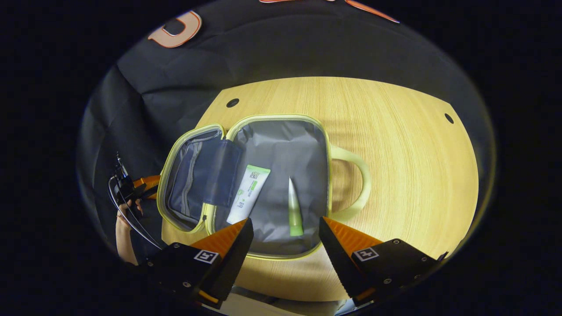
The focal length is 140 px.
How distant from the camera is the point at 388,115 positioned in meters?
0.308

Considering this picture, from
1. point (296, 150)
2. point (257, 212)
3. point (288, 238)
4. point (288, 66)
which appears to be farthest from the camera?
point (288, 66)

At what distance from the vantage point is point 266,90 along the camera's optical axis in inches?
18.29

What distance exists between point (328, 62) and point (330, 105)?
0.616 feet

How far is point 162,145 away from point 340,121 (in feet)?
2.822

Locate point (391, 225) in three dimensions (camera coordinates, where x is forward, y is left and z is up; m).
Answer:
(0.200, -0.228, -0.150)

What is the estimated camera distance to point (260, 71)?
423 mm

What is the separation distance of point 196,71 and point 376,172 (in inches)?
28.56

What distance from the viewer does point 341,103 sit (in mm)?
361

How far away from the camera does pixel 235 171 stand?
29.7cm

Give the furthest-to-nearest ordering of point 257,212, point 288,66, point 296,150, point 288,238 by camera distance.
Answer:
point 288,66 → point 296,150 → point 257,212 → point 288,238

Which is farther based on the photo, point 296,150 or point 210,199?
point 296,150

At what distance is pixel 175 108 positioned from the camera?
0.516 m

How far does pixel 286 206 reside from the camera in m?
0.259

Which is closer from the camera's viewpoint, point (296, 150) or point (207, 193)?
point (207, 193)

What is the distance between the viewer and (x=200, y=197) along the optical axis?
0.928 ft

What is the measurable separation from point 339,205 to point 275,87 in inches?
18.90

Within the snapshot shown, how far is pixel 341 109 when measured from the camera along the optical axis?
0.353 meters

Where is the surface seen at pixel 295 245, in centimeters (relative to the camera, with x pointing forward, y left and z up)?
(21.6, -2.4, -17.1)

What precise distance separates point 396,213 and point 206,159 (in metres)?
0.470

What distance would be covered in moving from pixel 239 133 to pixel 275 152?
0.101 m

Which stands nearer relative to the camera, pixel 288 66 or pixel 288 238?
pixel 288 238

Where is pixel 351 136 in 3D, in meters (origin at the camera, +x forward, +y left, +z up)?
(0.312, -0.169, 0.071)
